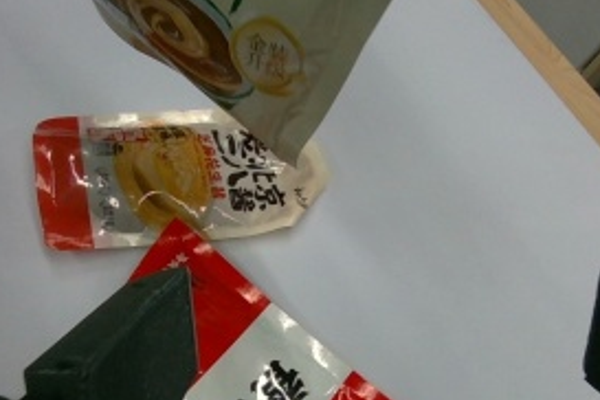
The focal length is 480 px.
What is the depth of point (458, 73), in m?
0.406
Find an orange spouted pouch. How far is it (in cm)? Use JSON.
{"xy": [135, 170], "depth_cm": 25.5}
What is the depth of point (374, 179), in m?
0.328
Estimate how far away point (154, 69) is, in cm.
31.4
